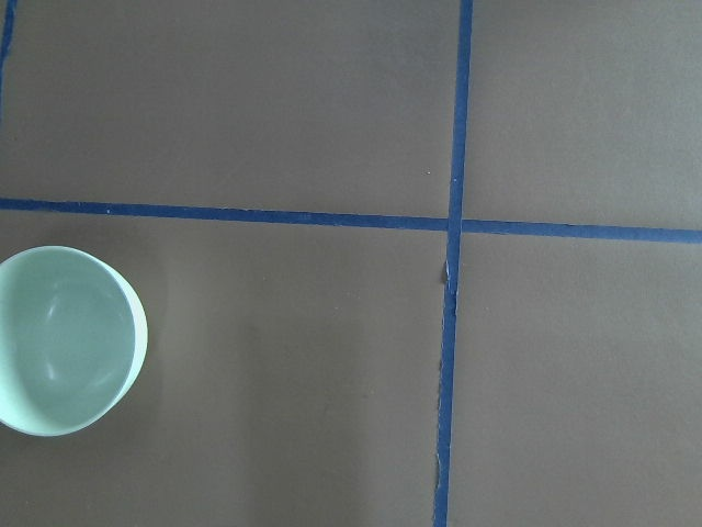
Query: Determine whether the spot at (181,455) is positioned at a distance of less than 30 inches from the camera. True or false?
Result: True
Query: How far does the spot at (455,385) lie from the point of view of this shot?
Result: 39.4 centimeters
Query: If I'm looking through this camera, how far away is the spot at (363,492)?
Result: 39.4 centimeters
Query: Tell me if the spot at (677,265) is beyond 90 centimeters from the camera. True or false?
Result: False
